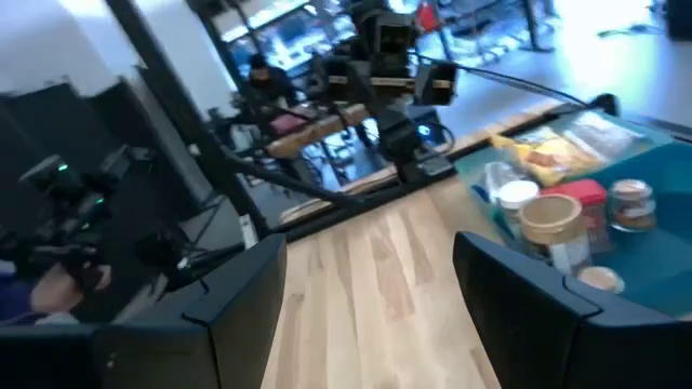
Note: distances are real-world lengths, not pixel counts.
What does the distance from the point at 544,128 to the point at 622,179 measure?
0.532 feet

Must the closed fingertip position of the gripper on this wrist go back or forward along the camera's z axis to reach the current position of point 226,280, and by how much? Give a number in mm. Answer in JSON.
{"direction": "back", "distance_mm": 35}

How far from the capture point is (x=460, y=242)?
113mm

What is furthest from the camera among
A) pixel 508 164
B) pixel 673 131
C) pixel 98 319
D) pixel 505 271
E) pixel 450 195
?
pixel 98 319

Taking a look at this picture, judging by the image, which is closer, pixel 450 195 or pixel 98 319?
pixel 450 195

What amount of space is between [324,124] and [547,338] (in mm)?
1799

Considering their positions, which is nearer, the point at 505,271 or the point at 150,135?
the point at 505,271

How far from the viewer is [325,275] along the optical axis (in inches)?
25.36

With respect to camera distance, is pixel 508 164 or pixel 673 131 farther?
pixel 673 131

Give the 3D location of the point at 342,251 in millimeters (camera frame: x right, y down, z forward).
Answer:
(-5, 115, 692)

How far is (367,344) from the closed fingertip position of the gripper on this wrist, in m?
0.40

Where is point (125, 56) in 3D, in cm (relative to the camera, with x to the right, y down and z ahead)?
(-212.2, -131.9, 338.9)

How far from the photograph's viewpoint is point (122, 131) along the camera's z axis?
10.577 feet

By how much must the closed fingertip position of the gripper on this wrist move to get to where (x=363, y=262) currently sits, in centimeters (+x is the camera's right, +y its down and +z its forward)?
(2.4, 10.5, 52.0)

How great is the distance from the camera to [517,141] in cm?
54.0

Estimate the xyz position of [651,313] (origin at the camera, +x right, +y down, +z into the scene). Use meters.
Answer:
(0.055, 0.022, 0.062)

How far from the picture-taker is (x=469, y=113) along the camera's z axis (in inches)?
131.11

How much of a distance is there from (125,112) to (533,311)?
380.2 centimetres

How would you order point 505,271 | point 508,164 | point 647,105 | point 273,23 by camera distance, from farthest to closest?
point 273,23, point 647,105, point 508,164, point 505,271

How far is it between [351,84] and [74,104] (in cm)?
350.6

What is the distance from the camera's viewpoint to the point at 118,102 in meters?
3.19

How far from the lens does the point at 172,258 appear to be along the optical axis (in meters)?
0.83

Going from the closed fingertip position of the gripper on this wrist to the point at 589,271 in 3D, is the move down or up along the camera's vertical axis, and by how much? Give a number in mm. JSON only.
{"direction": "down", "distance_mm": 60}

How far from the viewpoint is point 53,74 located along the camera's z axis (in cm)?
325.1

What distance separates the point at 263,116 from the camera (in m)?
2.10

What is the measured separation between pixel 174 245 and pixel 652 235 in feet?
2.87

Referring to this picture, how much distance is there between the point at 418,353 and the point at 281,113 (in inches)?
71.55
